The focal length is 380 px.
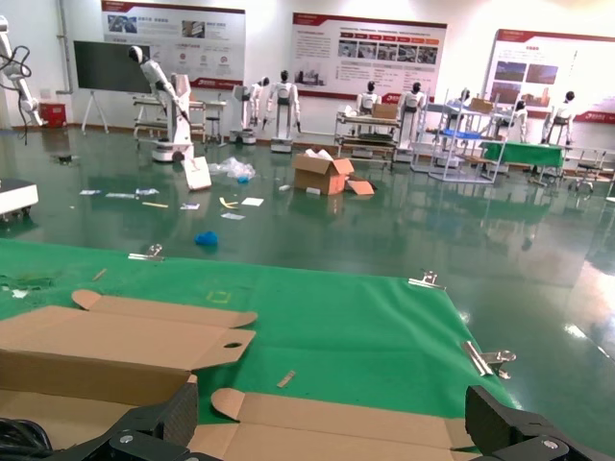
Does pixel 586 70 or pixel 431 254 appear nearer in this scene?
pixel 431 254

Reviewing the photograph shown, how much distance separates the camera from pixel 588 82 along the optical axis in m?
5.582

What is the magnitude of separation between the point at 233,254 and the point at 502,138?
185.98 inches

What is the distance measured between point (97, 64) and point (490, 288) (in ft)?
21.846

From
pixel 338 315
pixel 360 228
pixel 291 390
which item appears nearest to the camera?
pixel 291 390

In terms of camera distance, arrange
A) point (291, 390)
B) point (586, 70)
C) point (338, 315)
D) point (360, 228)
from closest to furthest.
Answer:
point (291, 390), point (338, 315), point (360, 228), point (586, 70)

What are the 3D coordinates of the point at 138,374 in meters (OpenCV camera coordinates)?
(-0.188, 0.156, 0.412)

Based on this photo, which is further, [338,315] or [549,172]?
[549,172]

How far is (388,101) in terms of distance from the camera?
19.910ft

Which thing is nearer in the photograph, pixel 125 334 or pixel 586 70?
pixel 125 334

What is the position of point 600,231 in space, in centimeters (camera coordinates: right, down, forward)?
(305.6, -1.2, 391.6)

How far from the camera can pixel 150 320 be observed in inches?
22.58

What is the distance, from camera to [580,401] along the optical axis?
153.6 cm

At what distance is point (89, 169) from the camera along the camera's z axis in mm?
4446

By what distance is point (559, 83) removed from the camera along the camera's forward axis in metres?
5.657

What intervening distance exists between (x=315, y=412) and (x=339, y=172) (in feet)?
13.030

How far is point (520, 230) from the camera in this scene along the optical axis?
3717mm

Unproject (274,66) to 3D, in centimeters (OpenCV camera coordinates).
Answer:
(-56.9, -269.1, 606.4)

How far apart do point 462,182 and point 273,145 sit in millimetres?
3081

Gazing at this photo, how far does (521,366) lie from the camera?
1.738 metres

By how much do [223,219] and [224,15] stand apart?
4141 millimetres

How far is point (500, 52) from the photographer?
18.614 feet

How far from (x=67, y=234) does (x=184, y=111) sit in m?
2.774
